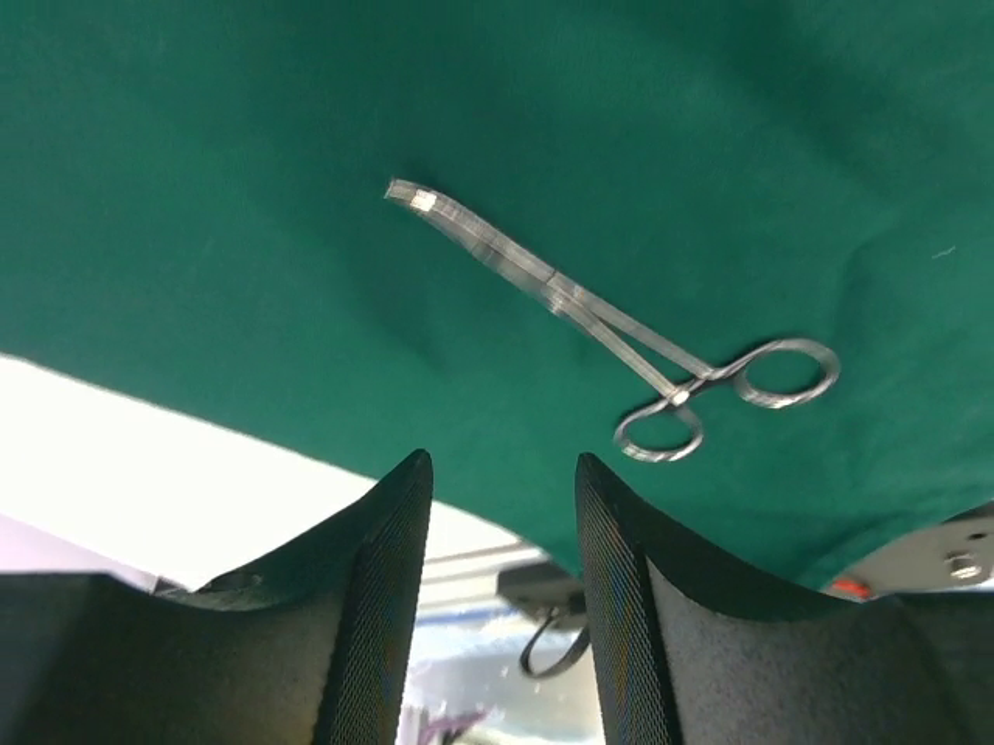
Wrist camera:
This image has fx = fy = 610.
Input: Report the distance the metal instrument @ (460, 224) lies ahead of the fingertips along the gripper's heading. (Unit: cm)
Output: 2.6 cm
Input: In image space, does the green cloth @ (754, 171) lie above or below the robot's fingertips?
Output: above
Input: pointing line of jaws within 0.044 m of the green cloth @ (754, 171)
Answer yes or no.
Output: no
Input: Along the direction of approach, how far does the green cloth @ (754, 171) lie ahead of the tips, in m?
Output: 0.023 m
